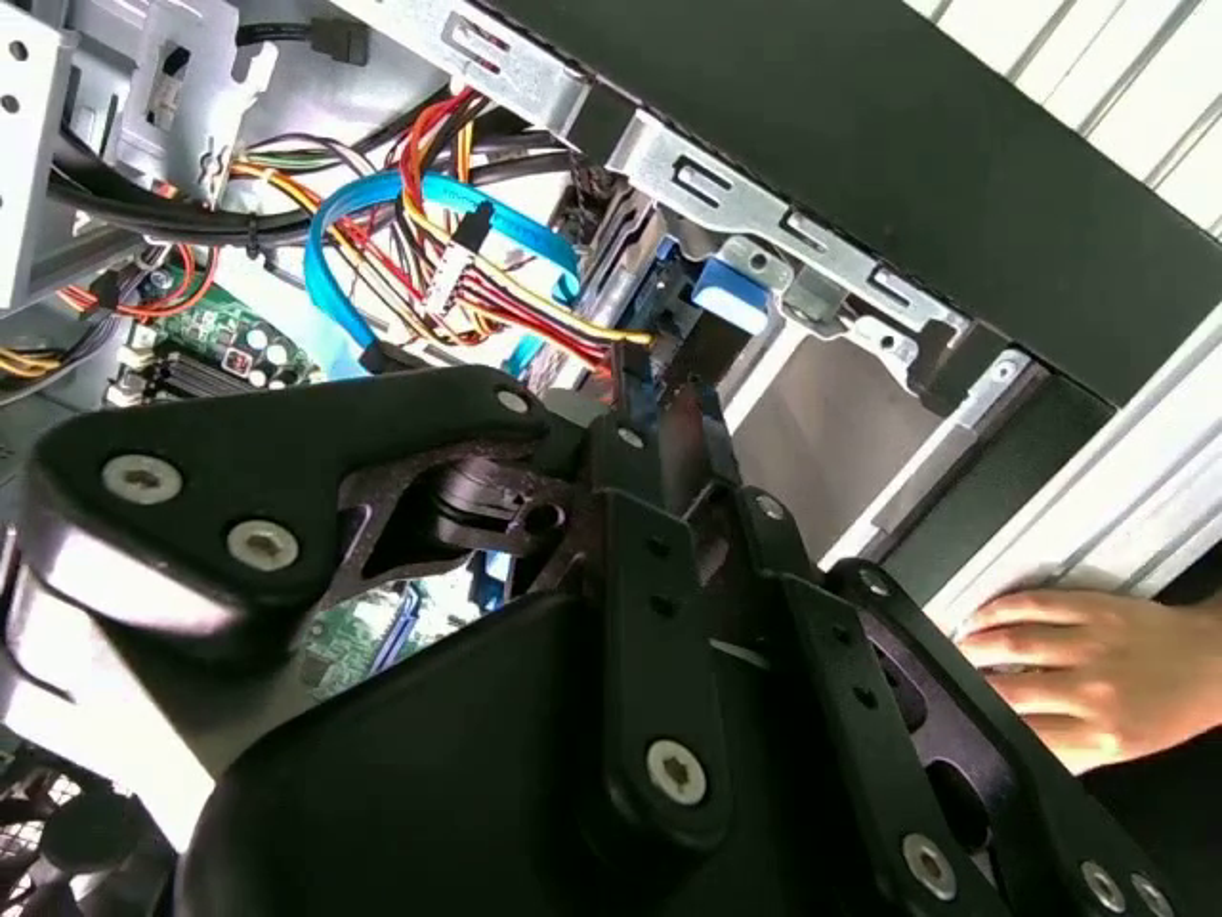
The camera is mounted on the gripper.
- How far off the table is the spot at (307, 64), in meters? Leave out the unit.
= 0.000
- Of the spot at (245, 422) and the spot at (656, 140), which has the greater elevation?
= spot at (245, 422)
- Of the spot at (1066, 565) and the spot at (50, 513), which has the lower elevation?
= spot at (1066, 565)
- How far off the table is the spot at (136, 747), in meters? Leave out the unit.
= 0.276
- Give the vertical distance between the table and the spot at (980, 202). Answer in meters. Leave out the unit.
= 0.176
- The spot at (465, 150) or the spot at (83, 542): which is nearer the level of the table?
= spot at (465, 150)
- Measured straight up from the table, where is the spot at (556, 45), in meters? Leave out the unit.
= 0.175
